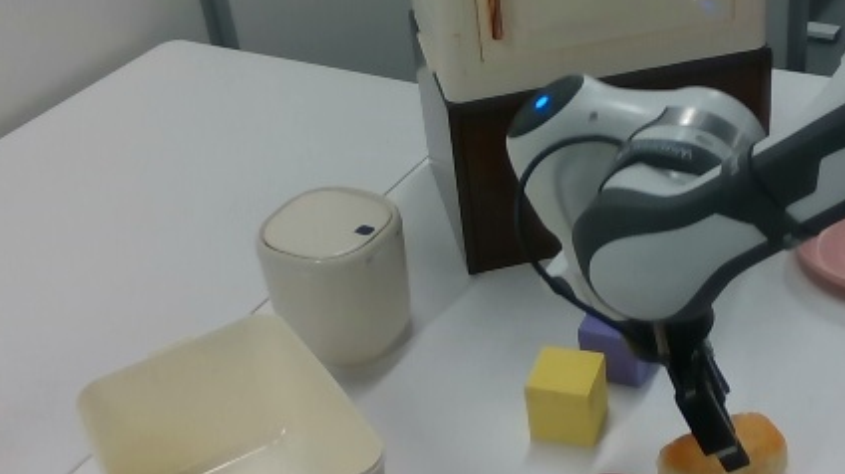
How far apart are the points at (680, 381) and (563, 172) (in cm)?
21.0
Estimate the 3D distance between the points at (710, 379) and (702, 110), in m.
0.25
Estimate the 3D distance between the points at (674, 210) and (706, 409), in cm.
24.8
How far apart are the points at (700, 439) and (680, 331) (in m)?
0.09
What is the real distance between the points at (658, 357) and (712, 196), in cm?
25.6
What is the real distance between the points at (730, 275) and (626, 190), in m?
0.08
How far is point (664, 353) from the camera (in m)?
0.93
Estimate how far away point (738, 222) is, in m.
0.71
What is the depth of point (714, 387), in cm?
95.6
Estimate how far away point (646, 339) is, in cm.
92.9
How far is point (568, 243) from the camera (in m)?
0.89
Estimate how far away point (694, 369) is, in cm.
93.9
